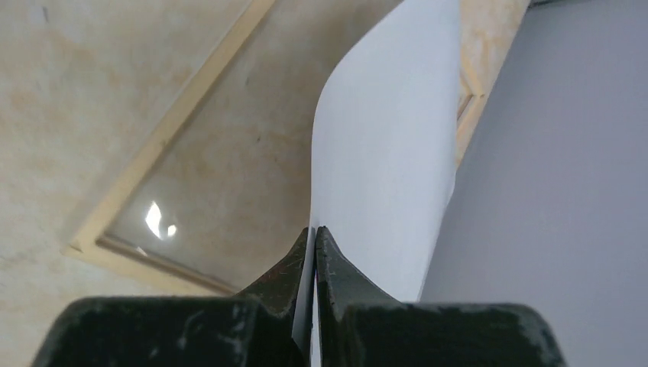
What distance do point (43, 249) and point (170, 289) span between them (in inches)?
4.28

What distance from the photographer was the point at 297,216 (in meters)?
0.392

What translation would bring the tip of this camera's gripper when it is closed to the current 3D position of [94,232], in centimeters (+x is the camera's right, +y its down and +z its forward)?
(-17.9, 1.6, 11.1)

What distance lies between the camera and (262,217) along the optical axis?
365 mm

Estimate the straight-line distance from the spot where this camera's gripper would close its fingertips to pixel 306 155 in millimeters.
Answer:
238

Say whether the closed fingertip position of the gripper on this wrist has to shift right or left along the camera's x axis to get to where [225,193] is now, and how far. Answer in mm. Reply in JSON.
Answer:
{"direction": "left", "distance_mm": 96}

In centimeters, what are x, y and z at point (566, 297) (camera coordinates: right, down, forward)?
(32.0, 14.8, 43.2)

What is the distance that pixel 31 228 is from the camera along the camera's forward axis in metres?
0.253

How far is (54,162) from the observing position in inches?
9.90

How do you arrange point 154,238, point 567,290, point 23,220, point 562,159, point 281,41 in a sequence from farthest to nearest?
point 562,159 → point 567,290 → point 281,41 → point 154,238 → point 23,220

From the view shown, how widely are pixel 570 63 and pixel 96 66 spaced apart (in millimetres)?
637

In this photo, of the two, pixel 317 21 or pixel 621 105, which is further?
pixel 621 105

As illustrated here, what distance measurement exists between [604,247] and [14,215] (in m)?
0.619

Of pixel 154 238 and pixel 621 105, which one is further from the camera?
pixel 621 105

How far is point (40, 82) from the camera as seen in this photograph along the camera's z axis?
0.237 metres

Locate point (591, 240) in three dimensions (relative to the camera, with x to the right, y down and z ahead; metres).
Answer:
(0.352, 0.072, 0.431)

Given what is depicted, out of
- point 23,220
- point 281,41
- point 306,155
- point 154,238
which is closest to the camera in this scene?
point 23,220

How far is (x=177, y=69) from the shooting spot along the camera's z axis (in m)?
0.284

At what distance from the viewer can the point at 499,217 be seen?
1.732ft

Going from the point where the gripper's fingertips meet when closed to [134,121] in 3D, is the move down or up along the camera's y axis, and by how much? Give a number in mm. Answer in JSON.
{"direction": "up", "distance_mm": 74}

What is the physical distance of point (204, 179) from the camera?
0.319 metres

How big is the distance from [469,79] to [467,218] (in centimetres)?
23.0

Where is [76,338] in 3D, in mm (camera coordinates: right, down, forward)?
(-23, 14, 31)

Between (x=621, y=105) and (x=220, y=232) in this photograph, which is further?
(x=621, y=105)

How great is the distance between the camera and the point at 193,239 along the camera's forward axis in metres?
0.327

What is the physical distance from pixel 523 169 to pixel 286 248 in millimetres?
399

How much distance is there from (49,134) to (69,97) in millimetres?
32
